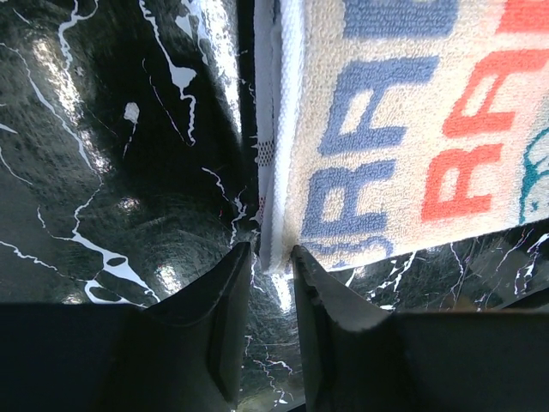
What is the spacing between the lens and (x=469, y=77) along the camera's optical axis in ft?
0.421

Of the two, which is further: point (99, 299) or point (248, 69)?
point (99, 299)

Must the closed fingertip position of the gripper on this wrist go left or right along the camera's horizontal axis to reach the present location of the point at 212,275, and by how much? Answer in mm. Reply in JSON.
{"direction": "left", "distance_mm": 17}

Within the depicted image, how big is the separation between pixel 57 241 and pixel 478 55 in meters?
0.175

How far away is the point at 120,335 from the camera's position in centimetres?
3.6

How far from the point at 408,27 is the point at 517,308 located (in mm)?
346

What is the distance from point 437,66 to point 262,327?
164mm

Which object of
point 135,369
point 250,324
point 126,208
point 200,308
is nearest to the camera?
point 135,369

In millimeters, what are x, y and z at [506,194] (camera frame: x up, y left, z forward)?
(8, -121, 173)

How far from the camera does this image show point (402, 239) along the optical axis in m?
0.164

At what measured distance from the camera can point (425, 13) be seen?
4.27 inches

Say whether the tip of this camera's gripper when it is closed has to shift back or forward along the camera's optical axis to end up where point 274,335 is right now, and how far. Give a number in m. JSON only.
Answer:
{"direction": "forward", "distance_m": 0.063}

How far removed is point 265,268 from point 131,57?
9.6cm

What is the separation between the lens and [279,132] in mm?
118

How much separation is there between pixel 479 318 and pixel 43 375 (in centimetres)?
4.2

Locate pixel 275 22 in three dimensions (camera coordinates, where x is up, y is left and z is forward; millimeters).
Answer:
(58, 0, 102)

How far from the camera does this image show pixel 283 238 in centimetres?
14.2

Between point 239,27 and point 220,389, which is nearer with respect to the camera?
point 220,389

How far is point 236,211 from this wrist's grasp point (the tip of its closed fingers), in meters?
0.024

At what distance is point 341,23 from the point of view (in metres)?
0.103

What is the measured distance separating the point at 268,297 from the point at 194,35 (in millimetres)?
137

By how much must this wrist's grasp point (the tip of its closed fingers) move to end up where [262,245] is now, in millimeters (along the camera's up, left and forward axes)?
(4, 4, -4)

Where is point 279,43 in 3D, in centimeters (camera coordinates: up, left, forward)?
(5.2, -0.1, 10.4)

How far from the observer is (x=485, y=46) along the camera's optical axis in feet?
0.402

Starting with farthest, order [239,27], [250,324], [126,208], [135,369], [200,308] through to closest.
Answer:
[250,324]
[126,208]
[239,27]
[200,308]
[135,369]

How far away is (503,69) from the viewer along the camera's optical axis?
132 millimetres
